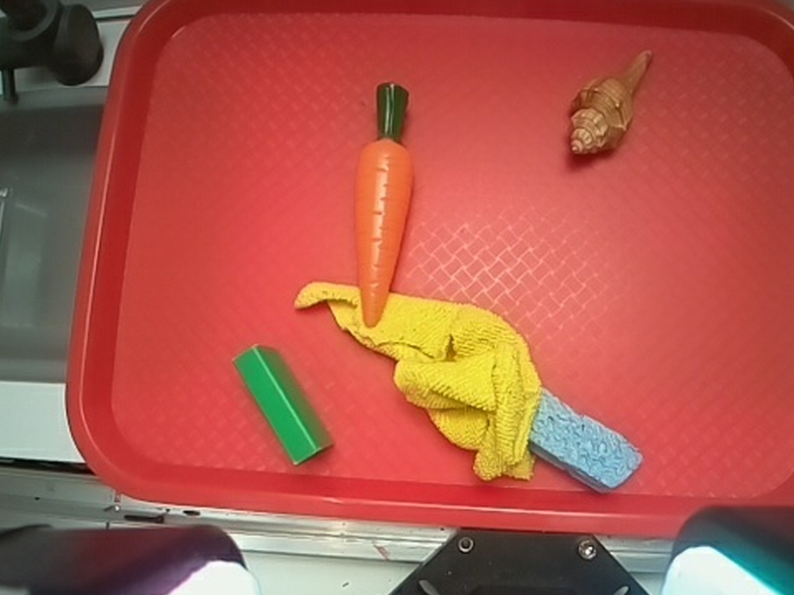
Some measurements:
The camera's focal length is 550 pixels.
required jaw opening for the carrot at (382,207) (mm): 27
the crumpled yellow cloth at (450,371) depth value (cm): 24.7
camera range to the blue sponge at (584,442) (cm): 26.0
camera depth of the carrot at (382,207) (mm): 272
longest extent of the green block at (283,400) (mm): 60
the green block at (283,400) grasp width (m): 0.022
